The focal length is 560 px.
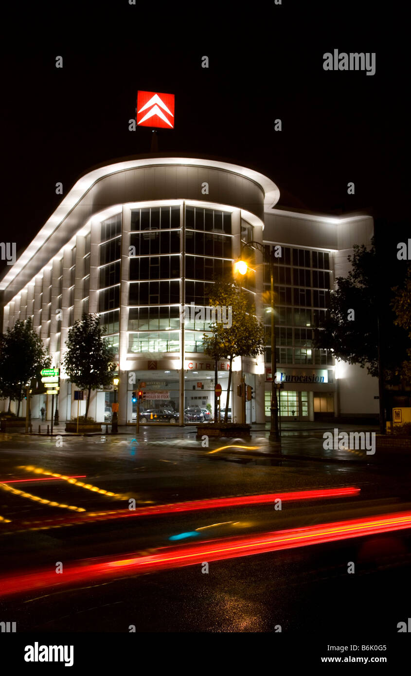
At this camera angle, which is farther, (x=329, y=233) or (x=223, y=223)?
(x=329, y=233)

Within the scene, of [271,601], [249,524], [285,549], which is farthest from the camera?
[249,524]

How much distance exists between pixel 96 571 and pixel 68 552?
36.1 inches

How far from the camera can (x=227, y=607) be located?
182 inches

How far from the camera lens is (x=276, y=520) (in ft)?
27.5

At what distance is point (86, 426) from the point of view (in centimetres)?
3988

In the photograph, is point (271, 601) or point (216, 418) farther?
point (216, 418)

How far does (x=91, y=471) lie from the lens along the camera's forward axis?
15.1m

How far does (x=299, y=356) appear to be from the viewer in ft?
205

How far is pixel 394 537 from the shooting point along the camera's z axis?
706cm

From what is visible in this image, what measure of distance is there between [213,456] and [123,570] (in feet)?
48.5

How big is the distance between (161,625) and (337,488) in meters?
8.52

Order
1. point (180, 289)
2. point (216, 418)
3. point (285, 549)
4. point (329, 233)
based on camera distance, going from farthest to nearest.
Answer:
1. point (329, 233)
2. point (180, 289)
3. point (216, 418)
4. point (285, 549)

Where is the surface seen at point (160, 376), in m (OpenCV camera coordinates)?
(-4.14, 3.49, 50.81)

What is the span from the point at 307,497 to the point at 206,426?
20984 mm

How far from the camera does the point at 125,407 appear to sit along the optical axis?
49.4 metres

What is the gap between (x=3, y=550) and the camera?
21.5ft

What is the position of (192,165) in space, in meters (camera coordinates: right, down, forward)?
(-1.21, -15.91, 51.09)

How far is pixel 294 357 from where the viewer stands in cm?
6219

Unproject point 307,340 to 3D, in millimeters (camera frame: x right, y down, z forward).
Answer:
(11592, 250, 63312)

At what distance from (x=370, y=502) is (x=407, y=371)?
482 inches

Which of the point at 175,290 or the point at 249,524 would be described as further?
the point at 175,290

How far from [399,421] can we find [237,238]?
32268 millimetres
